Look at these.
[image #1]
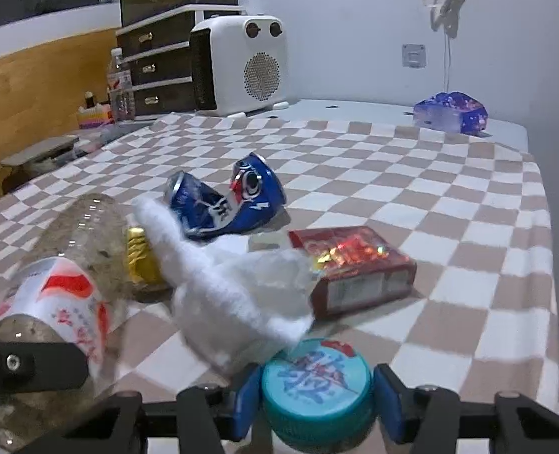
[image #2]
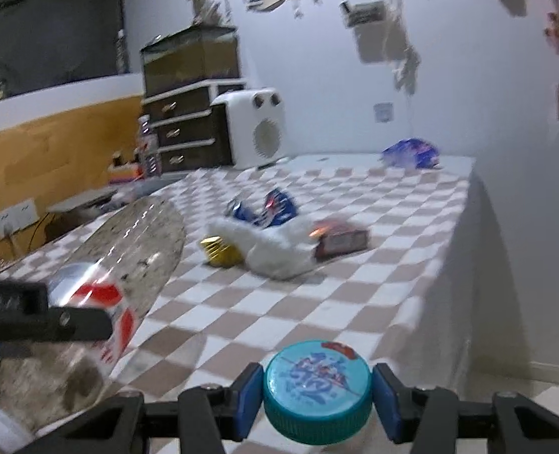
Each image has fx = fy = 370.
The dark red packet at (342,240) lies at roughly 42 cm from the camera.
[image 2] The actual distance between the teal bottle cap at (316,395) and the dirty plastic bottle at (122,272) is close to 14 cm.
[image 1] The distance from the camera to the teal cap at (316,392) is 12 cm.
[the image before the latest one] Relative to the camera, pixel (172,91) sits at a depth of 90 cm.
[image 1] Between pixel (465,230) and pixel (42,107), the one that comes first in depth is pixel (465,230).
